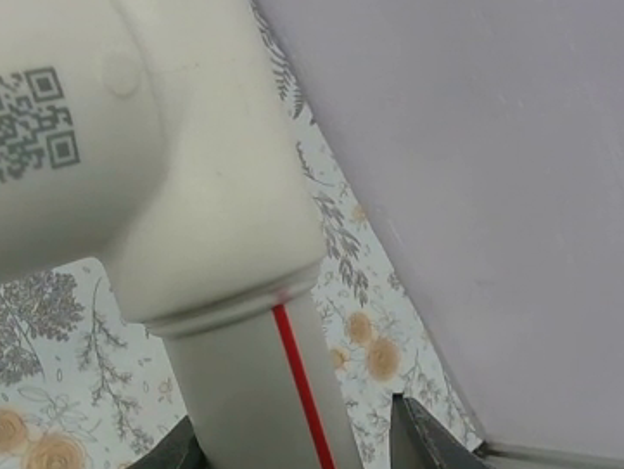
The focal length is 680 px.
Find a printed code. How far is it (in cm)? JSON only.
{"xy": [21, 111], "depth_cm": 7.4}
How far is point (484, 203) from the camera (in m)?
0.545
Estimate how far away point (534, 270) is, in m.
0.554
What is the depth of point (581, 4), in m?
0.403
